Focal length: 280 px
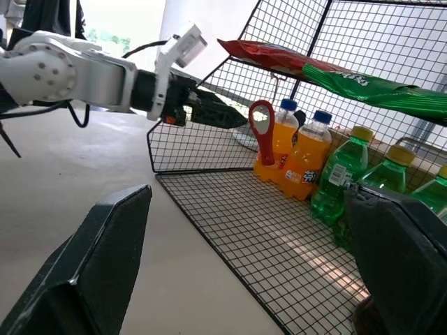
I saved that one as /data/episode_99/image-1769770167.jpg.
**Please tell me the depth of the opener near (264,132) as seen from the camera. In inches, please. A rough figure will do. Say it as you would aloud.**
Fifteen inches

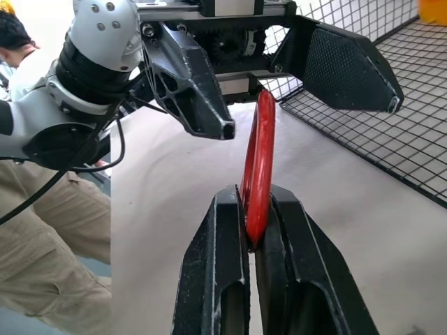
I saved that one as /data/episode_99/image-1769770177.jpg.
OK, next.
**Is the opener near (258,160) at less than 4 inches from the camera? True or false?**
True

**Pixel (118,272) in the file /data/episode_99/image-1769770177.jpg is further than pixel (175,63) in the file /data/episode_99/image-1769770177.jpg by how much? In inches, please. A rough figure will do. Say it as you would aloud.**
Seven inches

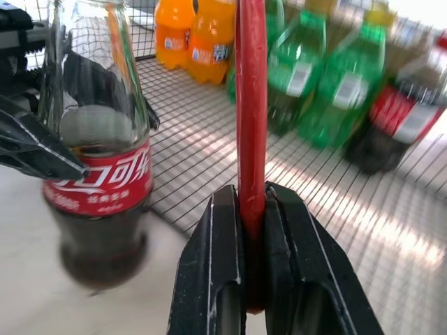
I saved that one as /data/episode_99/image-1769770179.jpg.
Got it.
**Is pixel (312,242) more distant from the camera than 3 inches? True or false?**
False

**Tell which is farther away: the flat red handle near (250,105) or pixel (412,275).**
Pixel (412,275)

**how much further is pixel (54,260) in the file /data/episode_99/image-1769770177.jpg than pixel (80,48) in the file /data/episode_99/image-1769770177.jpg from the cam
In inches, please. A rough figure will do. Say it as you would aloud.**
Twenty inches

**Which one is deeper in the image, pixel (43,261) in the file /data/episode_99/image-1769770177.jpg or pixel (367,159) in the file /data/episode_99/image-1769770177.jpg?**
Pixel (43,261) in the file /data/episode_99/image-1769770177.jpg

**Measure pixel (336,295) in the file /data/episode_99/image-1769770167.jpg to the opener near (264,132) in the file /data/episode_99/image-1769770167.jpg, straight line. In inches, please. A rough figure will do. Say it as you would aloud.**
Nine inches

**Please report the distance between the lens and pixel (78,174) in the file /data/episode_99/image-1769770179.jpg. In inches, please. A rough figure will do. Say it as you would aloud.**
Four inches

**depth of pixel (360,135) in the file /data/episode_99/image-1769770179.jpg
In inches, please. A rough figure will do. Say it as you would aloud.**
Thirteen inches

